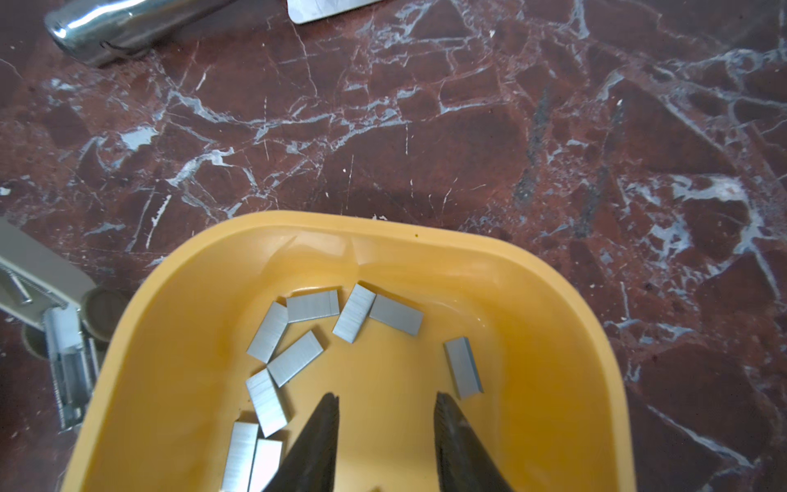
Would you need to subtract from the yellow tray near 547,417's x-coordinate to reach the centre's x?
Yes
Which way does the yellow tray near 547,417 travel if it's shoved inward, toward the photo's middle, left or right?
Left
